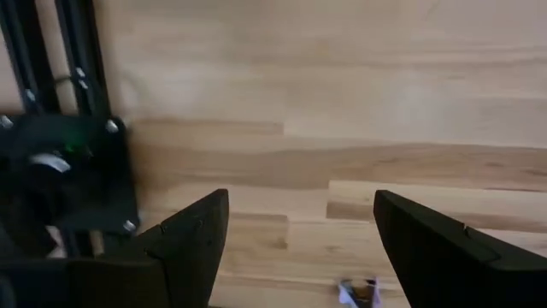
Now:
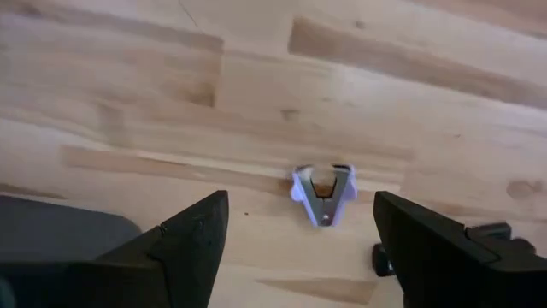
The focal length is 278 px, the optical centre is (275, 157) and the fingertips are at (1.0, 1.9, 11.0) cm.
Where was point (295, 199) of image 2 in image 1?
[343, 302]
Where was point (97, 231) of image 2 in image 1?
out of view
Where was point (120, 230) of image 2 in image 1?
out of view
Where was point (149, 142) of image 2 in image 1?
[251, 270]
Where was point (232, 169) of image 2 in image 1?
[300, 281]
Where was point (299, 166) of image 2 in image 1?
[343, 279]
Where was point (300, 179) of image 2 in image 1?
[344, 288]
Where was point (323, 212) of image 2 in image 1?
[364, 307]
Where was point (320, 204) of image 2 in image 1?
[362, 303]
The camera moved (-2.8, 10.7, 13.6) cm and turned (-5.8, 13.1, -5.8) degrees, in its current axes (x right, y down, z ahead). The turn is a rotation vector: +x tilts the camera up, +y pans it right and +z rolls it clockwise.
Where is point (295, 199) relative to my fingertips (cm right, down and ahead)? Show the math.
In image 1: (343, 302)
Lens distortion: small
With the camera's turn undone = (343, 302) rotated by (5.8, -13.1, 5.8) degrees = (264, 268)
Disparity in y = 268 - 199 = 69 px
Pixels from centre = 268 - 157 = 111 px
Depth = (focal length * move down - pixels from centre * move ahead) / disparity = (278 * 10.7 - 111 * 13.6) / 69 = (2974.6 - 1509.6) / 69 = 1465 / 69 = 21.2 cm
Right of the camera = (x - centre x) * depth / focal length = (295 - 275) * 21.2 / 278 = 1.5 cm
Down from the camera = (y - centre y) * depth / focal length = (199 - 157) * 21.2 / 278 = 3.2 cm
From the fingertips = (right, down, depth) - fingertips = (1.5, 3.2, 21.2) - (1.0, 1.9, 11.0) = (0.5, 1.3, 10.2) cm
Is that point where the fingertips would close? no
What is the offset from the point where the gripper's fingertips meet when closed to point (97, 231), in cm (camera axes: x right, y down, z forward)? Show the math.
In image 1: out of view, so can't triangulate
Estimated depth ≈ 19.1 cm
Right of the camera ≈ -12.4 cm
Down from the camera ≈ 5.2 cm
From the fingertips = (right, down, depth) - fingertips = (-12.4, 5.2, 19.1) - (1.0, 1.9, 11.0) = (-13.4, 3.3, 8.1) cm
Is that point where the fingertips would close? no
